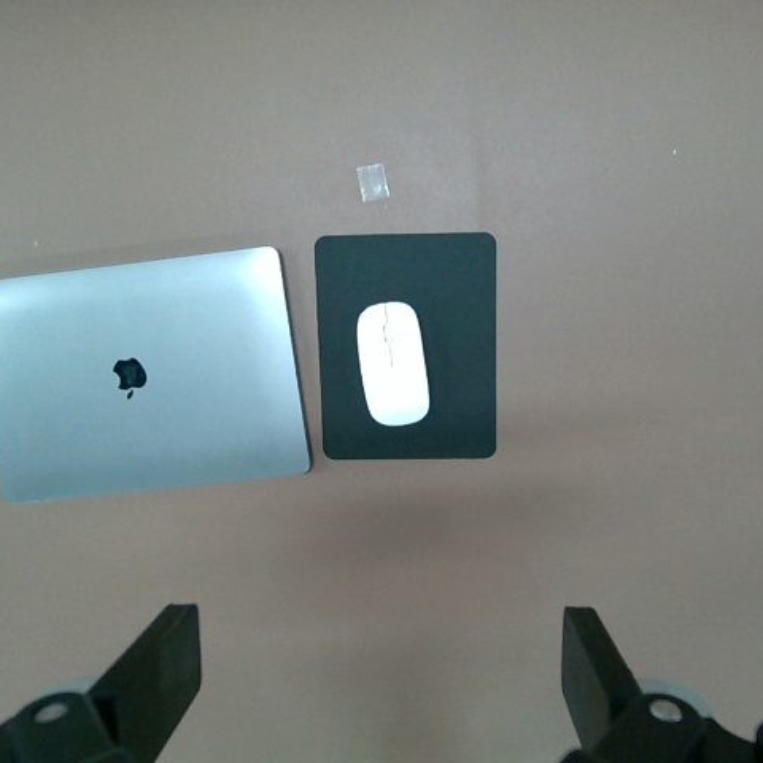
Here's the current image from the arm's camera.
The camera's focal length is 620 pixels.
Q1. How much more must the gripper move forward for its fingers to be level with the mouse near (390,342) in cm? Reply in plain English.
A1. For the fingertips to be even with the mouse near (390,342), the arm must advance 39.2 centimeters.

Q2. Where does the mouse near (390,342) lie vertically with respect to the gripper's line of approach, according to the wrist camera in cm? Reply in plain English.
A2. In the eye-in-hand camera, the up/down gap between the gripper's aim and the mouse near (390,342) is 6.9 centimeters up.

